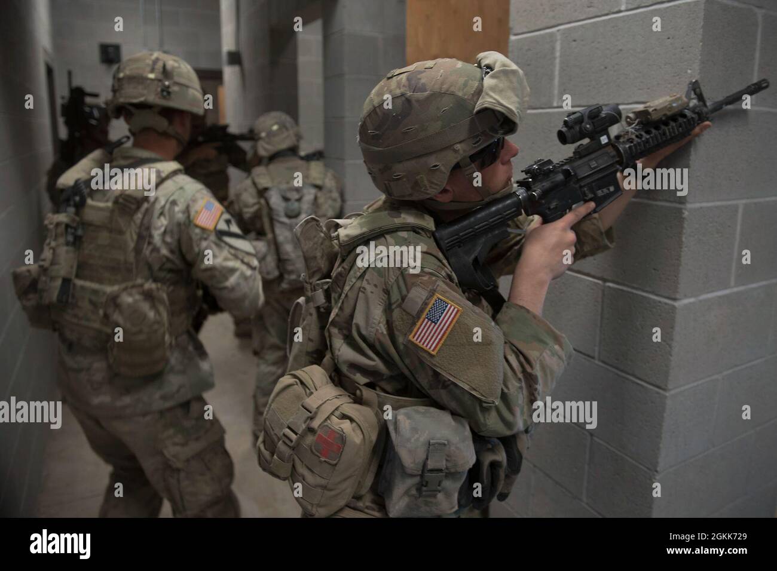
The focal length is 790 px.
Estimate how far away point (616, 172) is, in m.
1.411
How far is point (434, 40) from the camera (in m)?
2.125
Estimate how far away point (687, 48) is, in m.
1.400
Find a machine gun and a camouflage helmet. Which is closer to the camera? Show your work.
Machine gun: pixel (574, 175), depth: about 138.4 cm
Camouflage helmet: pixel (437, 121), depth: about 123.6 cm
Depths: 123.6 < 138.4
Answer: camouflage helmet
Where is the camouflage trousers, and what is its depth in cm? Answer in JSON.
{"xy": [163, 461], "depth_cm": 194.7}
